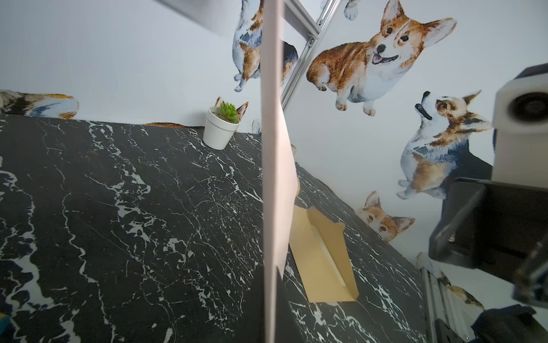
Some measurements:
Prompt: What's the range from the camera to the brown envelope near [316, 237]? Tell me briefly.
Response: From the lens, the brown envelope near [316, 237] is about 448 millimetres away.

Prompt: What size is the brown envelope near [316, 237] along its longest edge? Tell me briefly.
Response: Along its longest axis, the brown envelope near [316, 237] measures 204 millimetres.

